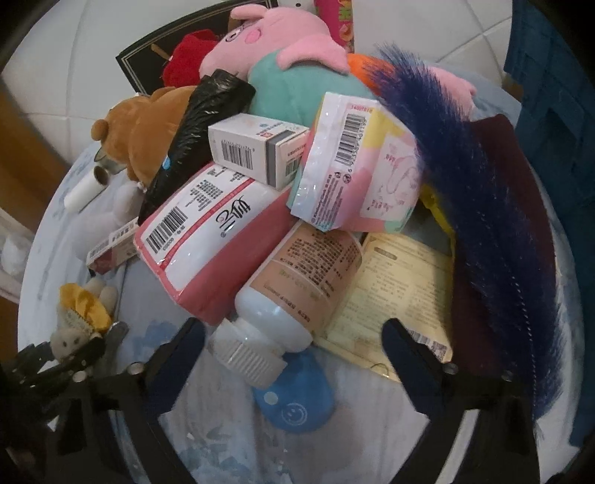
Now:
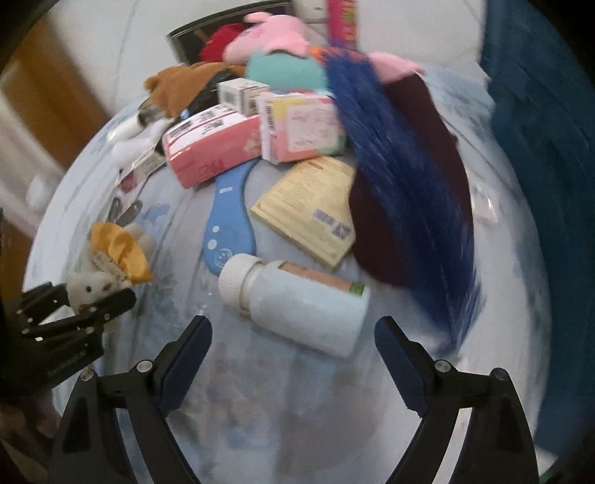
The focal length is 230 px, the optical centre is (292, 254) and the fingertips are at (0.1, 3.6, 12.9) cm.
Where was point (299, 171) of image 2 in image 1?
[367, 267]
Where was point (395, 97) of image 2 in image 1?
[487, 146]
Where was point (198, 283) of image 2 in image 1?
[265, 439]
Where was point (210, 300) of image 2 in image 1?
[287, 457]
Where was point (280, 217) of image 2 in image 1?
[362, 352]
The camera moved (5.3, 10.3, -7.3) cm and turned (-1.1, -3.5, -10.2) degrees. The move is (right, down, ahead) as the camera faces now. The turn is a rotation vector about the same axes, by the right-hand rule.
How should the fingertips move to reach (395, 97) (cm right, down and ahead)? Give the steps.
In image 1: (487, 146)
Lens distortion: too large to triangulate
Depth by eye ≈ 15.7 cm
Right of the camera ≈ 9.4 cm
Down from the camera ≈ -14.2 cm
Offset = (right, down, depth) - fingertips = (9.4, -14.2, 15.7) - (0.1, 3.6, 12.9) = (9.3, -17.8, 2.8) cm
Between the fingers? no
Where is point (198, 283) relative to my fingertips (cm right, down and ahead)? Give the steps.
In image 1: (265, 439)
Lens distortion: too large to triangulate
Depth by eye ≈ 20.6 cm
Right of the camera ≈ -8.9 cm
Down from the camera ≈ 2.8 cm
Offset = (right, down, depth) - fingertips = (-8.9, 2.8, 20.6) - (0.1, 3.6, 12.9) = (-9.0, -0.8, 7.7) cm
Between the fingers? no
